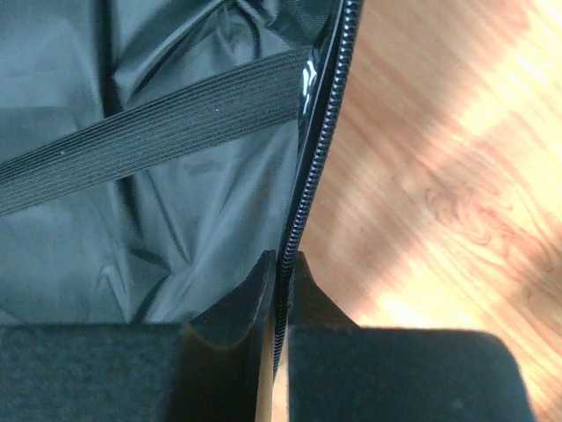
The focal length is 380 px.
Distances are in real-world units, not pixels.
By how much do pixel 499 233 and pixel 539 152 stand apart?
0.048 metres

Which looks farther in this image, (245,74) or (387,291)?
(387,291)

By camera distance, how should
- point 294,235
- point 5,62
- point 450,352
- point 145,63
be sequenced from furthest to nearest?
point 5,62
point 145,63
point 294,235
point 450,352

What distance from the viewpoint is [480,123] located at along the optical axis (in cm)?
18.7

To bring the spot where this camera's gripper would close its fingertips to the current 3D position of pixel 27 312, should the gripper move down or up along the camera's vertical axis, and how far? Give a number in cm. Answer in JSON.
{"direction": "down", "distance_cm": 6.2}

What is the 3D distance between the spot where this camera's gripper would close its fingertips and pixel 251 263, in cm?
9.6

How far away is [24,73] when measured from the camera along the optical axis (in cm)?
24.3

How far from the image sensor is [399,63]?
0.188m

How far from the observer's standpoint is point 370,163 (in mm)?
210

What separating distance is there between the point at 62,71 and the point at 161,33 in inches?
2.85

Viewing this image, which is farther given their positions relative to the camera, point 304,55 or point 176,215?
point 176,215

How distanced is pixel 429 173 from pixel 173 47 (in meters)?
0.158

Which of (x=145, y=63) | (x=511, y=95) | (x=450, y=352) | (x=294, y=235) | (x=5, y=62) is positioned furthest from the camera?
(x=5, y=62)

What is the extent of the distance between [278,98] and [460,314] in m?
0.169

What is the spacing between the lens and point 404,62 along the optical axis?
0.612ft

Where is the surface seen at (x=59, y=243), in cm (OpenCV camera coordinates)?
(-15.8, 2.3, 27.7)

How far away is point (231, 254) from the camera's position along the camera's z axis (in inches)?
9.59

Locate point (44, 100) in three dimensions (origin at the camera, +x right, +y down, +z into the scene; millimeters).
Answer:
(-151, -70, 247)

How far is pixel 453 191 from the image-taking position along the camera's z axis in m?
0.202

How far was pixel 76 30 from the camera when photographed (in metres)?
0.221

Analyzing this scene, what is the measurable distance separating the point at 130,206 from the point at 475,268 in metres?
0.218

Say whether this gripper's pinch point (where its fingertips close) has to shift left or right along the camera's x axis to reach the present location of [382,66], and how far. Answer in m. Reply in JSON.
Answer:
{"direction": "right", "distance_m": 0.051}

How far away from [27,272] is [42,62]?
15.6 cm

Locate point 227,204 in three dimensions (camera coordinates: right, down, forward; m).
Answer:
(-0.032, -0.004, 0.235)

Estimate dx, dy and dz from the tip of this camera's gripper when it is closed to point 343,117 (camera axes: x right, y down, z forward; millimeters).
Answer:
(33, -70, 56)

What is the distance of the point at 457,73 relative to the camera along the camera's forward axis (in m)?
0.181
